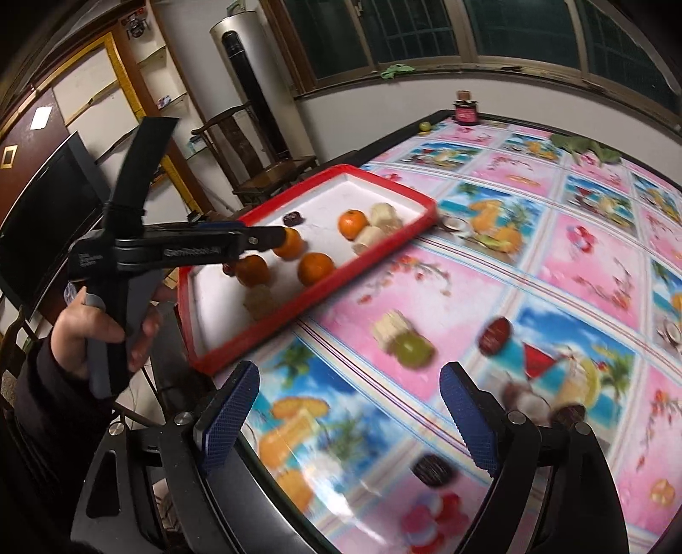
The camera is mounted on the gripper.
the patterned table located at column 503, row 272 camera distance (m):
0.211
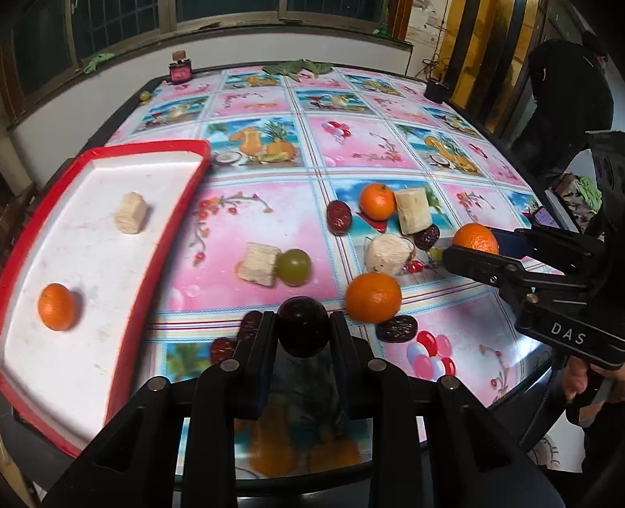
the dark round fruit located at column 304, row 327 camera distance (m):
0.109
